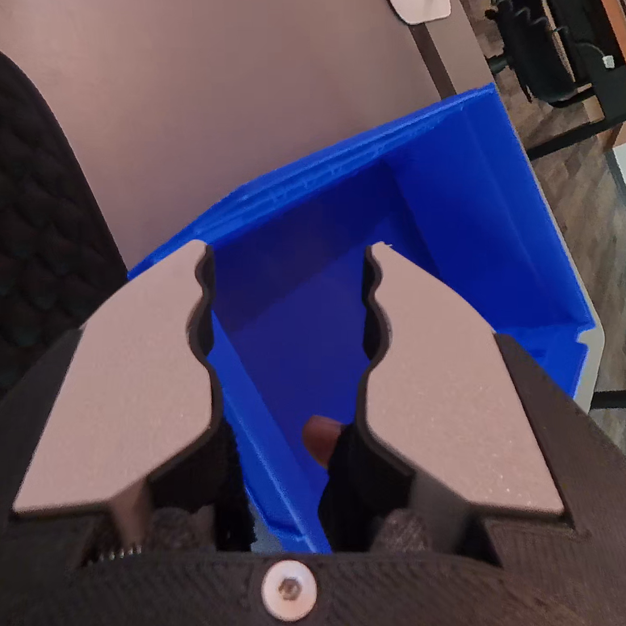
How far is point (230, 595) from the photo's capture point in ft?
0.171

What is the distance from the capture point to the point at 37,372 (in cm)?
8.1

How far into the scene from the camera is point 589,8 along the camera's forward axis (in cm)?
145.2

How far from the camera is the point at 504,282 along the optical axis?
1.328ft

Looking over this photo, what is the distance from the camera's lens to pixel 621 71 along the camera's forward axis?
55.77 inches

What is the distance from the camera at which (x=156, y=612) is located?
5.0 cm

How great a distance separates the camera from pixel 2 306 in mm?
168

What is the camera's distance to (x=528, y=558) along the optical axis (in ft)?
0.202

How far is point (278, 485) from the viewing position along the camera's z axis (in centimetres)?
20.8
